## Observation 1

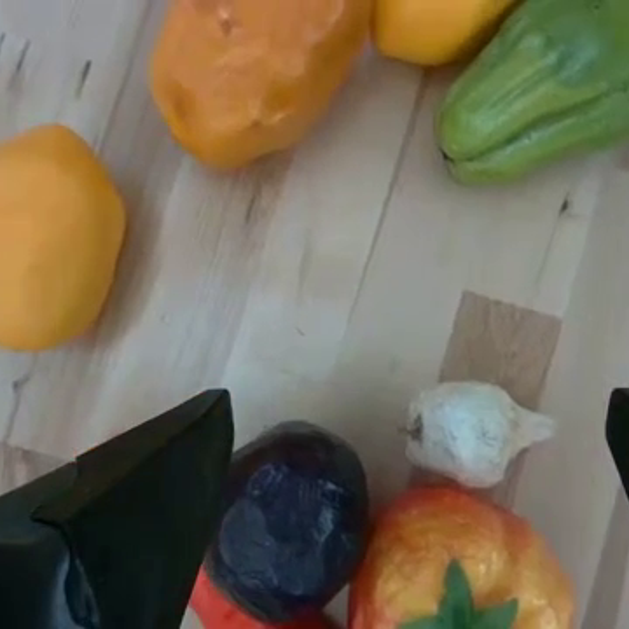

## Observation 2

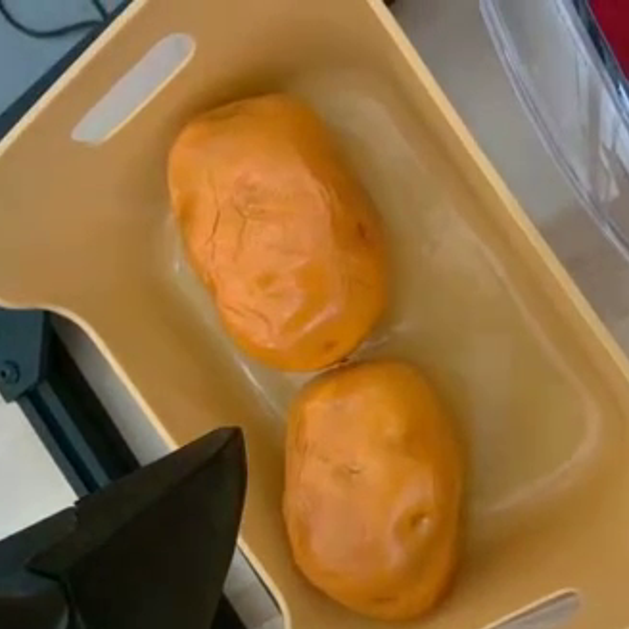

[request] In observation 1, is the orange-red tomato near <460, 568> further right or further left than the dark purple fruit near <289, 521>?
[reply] right
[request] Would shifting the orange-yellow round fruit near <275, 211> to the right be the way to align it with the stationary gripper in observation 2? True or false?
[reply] True.
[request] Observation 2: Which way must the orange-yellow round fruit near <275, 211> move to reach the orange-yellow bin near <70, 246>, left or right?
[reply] left
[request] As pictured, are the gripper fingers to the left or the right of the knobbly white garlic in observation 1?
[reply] left
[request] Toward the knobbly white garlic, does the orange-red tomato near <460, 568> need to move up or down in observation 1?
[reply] up
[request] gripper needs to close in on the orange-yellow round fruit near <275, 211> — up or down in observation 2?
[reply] up
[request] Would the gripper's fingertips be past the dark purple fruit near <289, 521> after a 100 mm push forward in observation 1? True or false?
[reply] True.
